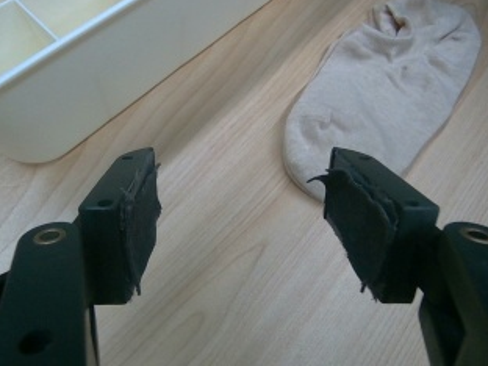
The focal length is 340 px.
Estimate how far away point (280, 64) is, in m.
0.23
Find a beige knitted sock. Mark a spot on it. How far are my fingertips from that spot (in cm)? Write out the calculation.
Where the fingertips would meet: at (234, 163), depth ≈ 10.8 cm
Beige knitted sock: at (371, 108), depth ≈ 22.4 cm
Ahead = object depth - fingertip depth = 22.4 - 10.8 = 11.6 cm
Right of the fingertips ≈ 9.6 cm
Down from the fingertips ≈ -4.2 cm
Total distance = √(ahead² + right² + down²) = √(11.6² + 9.6² + (-4.2)²) = 15.6 cm
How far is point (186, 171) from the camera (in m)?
0.20
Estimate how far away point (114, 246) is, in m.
0.08
